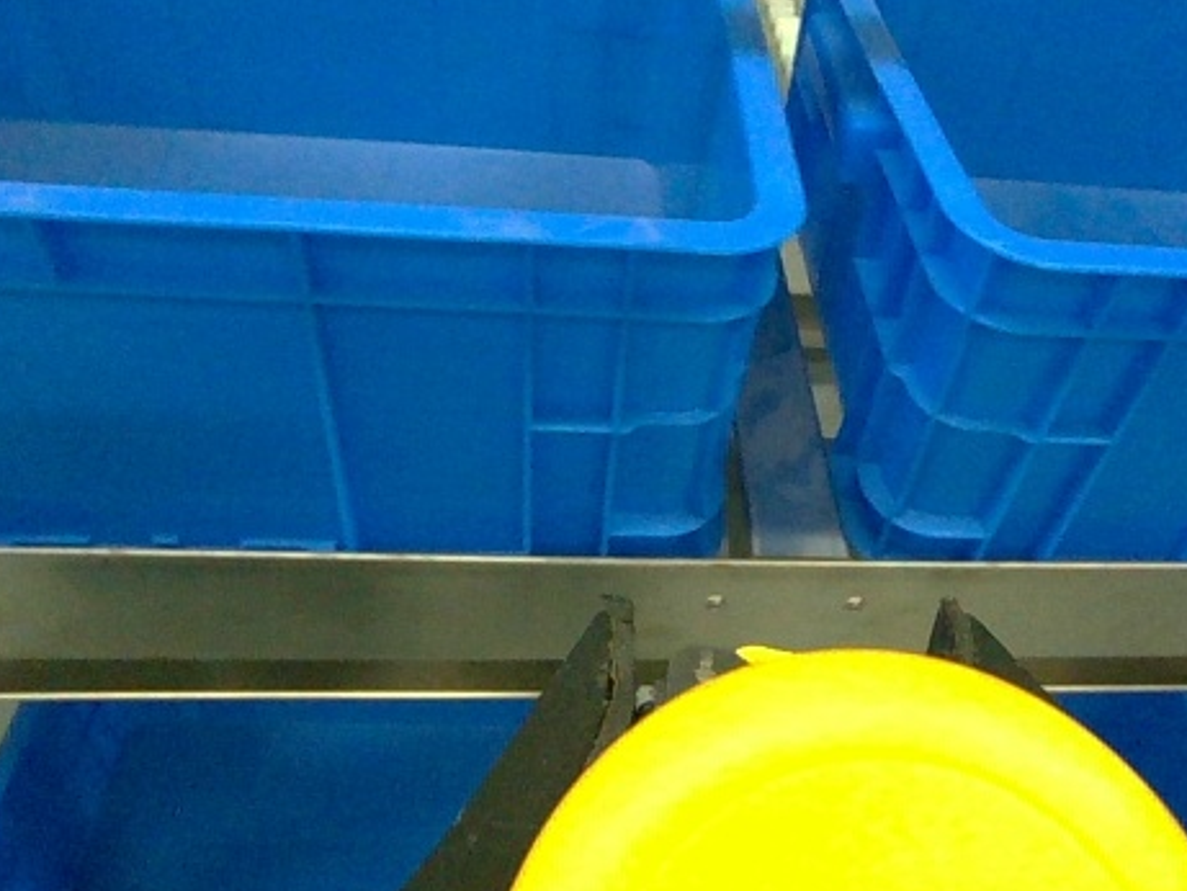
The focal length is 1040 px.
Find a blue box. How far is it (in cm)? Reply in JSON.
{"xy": [1149, 191], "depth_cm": 65.9}
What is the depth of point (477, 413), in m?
0.323
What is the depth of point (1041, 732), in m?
0.069
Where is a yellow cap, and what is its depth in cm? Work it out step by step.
Pixel: (830, 825)
Endpoints: (547, 827), (1177, 827)
Apparent size = 1177 - 547 = 630 px
Actual size: about 4.0 cm
Distance from the camera = focal length * actual size / apparent size = 1040 * 4.0 / 630 = 6.6 cm
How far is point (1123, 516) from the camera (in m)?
0.389
